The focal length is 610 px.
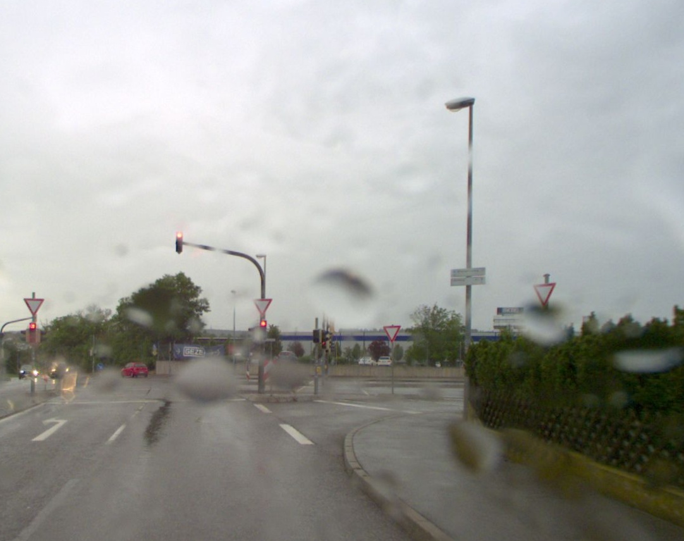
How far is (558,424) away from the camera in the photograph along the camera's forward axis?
7.73 meters

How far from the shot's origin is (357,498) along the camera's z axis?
6742 mm

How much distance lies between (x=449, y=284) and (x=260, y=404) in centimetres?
705

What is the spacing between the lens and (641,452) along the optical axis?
630 cm

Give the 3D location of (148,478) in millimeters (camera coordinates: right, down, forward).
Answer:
(-2376, 2506, 7032)

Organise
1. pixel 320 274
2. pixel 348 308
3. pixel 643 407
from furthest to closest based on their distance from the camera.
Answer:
pixel 348 308, pixel 320 274, pixel 643 407

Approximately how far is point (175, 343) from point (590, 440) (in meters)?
63.1

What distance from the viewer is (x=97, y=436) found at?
35.4ft

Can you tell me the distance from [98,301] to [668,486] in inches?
868

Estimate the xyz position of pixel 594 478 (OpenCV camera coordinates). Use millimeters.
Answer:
(2401, 2083, 6810)

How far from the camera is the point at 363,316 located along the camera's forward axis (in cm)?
2768

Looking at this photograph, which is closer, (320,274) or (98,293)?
(320,274)

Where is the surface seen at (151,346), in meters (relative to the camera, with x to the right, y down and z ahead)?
(-22.53, 8.45, 68.73)

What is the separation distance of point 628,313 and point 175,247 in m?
19.6

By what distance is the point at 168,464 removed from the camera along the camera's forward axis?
8.05 metres

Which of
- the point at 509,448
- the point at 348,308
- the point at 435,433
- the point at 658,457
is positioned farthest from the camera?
the point at 348,308

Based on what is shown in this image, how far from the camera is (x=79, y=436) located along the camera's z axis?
1082 centimetres

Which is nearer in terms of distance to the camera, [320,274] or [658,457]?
[658,457]

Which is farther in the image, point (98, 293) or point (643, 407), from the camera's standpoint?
point (98, 293)

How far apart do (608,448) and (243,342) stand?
1638 centimetres

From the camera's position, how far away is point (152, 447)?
966cm

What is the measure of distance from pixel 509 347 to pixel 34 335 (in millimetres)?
11515

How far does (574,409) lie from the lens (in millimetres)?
7418
